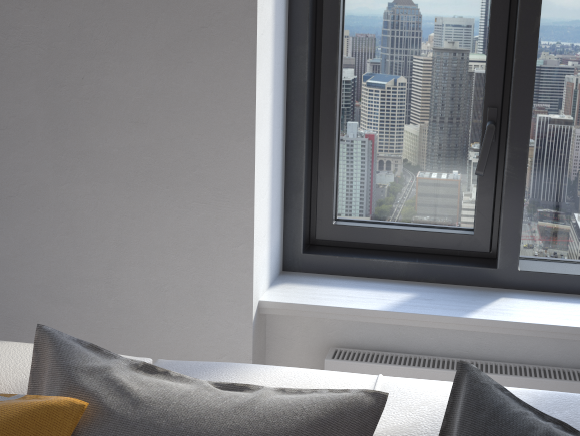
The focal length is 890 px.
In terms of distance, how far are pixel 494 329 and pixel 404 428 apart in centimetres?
94

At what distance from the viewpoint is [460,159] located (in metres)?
2.56

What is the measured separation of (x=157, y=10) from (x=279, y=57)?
36 cm

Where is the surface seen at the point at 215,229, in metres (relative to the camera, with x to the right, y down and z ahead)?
(-0.19, 0.03, 2.27)

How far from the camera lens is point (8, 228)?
7.85 ft

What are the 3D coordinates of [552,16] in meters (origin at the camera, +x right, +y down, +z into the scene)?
(0.73, -0.56, 2.42)

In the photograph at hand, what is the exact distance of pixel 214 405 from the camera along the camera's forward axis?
1251 mm

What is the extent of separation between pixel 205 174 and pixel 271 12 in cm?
44

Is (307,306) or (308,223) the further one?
(308,223)

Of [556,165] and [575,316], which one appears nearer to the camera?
[575,316]

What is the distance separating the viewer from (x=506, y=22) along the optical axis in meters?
2.41

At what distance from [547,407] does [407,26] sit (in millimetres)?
1385

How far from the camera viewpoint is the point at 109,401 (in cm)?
126

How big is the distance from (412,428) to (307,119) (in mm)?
1314

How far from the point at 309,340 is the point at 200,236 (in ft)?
1.42

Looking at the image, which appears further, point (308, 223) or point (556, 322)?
point (308, 223)

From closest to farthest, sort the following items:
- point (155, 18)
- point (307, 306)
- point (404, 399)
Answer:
point (404, 399), point (155, 18), point (307, 306)

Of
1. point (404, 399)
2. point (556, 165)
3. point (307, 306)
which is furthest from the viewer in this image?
point (556, 165)

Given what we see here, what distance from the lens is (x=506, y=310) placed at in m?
2.31

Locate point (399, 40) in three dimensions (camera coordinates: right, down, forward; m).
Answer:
(0.31, -0.51, 2.53)

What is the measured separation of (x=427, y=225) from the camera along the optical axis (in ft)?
8.61

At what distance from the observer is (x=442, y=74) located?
99.3 inches

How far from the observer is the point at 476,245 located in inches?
101
